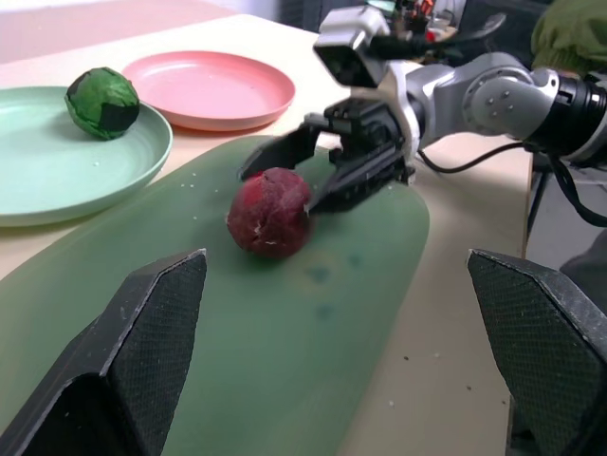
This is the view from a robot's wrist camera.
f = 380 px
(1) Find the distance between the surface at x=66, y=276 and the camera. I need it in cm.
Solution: 22.0 cm or so.
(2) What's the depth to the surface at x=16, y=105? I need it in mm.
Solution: Approximately 335 mm.
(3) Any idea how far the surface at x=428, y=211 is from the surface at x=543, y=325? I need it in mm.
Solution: Straight line: 263 mm.
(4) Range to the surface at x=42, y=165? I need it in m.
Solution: Looks like 0.297 m.
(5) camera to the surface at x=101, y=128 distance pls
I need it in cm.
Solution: About 32.1 cm.
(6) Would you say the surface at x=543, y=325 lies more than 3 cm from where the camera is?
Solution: Yep.
